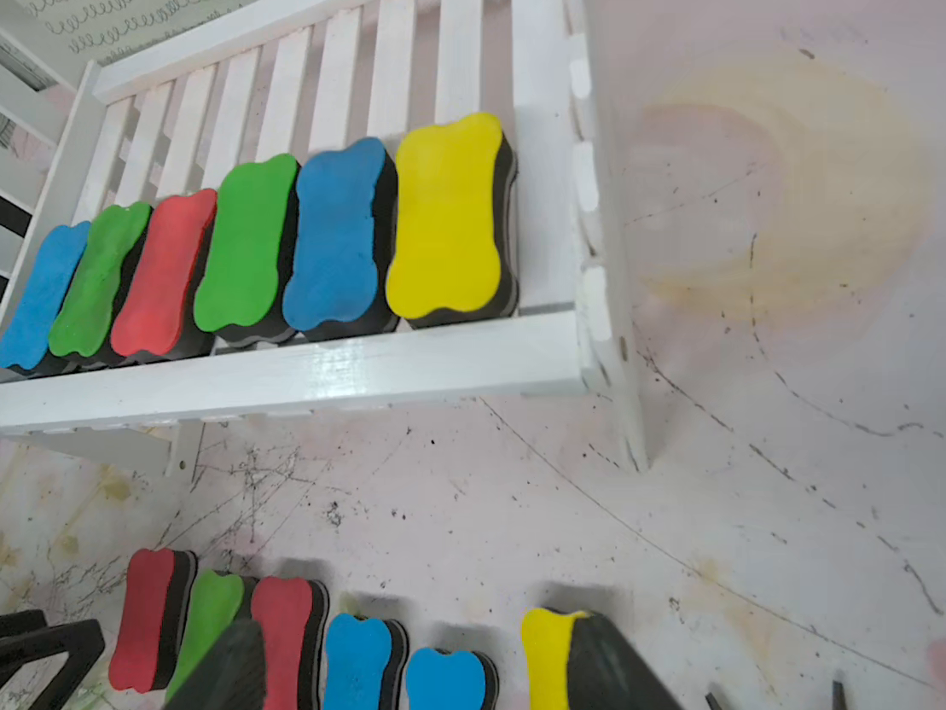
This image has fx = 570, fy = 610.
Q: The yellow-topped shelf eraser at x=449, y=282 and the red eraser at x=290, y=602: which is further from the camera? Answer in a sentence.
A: Of the two, the yellow-topped shelf eraser at x=449, y=282 and the red eraser at x=290, y=602, the farther is the red eraser.
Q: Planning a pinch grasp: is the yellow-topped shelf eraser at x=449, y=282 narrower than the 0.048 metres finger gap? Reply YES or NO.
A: YES
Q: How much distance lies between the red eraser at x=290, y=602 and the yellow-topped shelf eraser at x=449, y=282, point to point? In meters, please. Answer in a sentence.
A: The yellow-topped shelf eraser at x=449, y=282 lies at a distance from the red eraser at x=290, y=602 of about 0.211 metres.
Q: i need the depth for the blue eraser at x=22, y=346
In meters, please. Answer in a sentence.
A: The blue eraser at x=22, y=346 appears at a camera distance of 0.260 metres.
